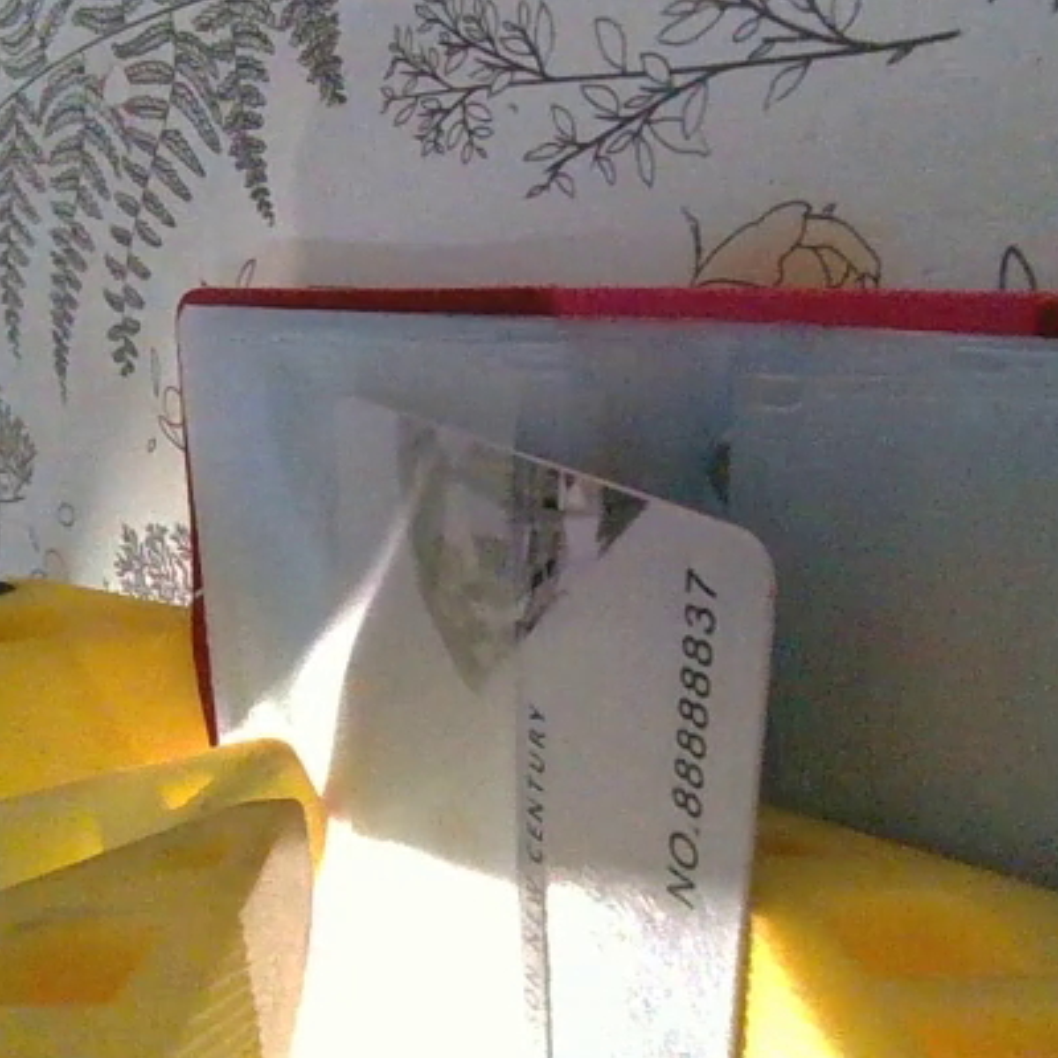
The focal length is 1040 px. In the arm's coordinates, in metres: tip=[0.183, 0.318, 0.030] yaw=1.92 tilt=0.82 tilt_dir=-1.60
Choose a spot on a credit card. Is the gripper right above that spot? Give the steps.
Credit card: at (543, 749)
Where the gripper would land: (494, 850)
Gap right in the image ≈ 0.008 m
Gap up in the image ≈ 0.013 m
Image right, in the arm's axes = (cos(yaw), sin(yaw)) = (cos(1.92), sin(1.92)) = (-0.342, 0.940)
Image up, in the arm's axes = (-sin(yaw), cos(yaw)) = (-0.940, -0.342)
Move = gap right · image right + gap up · image up = 0.008 · (-0.342, 0.940) + 0.013 · (-0.940, -0.342) = (-0.015, 0.003) m
Target = tip + move = (0.183, 0.318) + (-0.015, 0.003) = (0.168, 0.321) m
Length of the move = √((-0.015)² + 0.003²) = 0.015 m
Lined up (within 0.02 m)? 0.015 < 0.02, so yes
